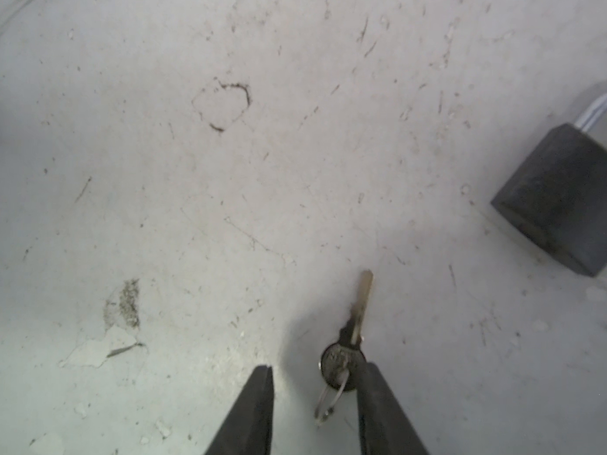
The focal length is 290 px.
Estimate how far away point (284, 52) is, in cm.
11.2
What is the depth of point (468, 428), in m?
0.095
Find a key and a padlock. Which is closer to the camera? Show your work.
Key: pixel (342, 358), depth ≈ 10.3 cm
Padlock: pixel (577, 200), depth ≈ 8.2 cm
Comparison: 8.2 < 10.3
Closer to the camera: padlock
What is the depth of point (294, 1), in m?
0.113
